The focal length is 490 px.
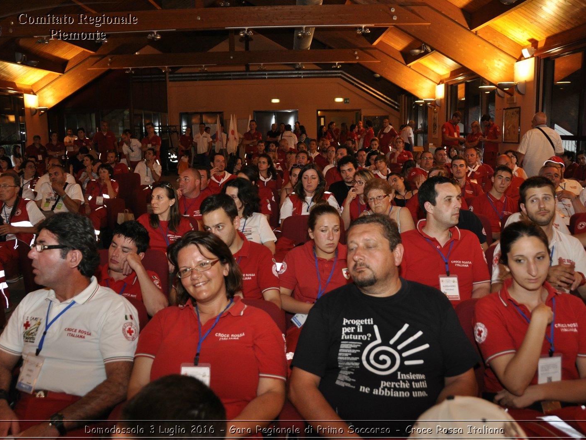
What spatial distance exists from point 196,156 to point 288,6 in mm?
8161

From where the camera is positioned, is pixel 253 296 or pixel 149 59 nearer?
pixel 253 296

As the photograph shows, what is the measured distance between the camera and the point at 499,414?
4.16 feet

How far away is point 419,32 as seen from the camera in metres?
10.8

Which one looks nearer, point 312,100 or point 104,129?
point 104,129

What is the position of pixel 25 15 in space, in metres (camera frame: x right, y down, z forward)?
(-5.70, -4.35, 10.50)

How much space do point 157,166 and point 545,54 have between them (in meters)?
7.96

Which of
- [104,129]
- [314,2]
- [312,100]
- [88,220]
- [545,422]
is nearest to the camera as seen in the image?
[545,422]

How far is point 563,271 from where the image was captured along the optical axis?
2.47 m

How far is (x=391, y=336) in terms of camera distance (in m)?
1.86

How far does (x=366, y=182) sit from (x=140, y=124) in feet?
49.6

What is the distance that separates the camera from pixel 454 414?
1.29 metres

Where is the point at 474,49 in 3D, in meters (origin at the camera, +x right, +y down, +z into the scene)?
(3.94, -3.69, 10.65)

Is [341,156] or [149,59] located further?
[149,59]

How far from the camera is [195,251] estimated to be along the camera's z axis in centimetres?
208

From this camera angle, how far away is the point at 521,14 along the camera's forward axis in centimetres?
933

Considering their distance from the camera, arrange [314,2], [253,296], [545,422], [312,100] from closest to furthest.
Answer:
[545,422] → [253,296] → [314,2] → [312,100]

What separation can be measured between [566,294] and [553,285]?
398 mm

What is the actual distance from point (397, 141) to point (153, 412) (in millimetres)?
10058

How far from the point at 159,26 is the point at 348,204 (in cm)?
709

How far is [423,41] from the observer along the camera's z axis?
1098 cm

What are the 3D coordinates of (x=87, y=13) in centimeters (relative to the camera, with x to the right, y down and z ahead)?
(-427, -428, 1027)

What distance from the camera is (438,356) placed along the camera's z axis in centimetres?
185
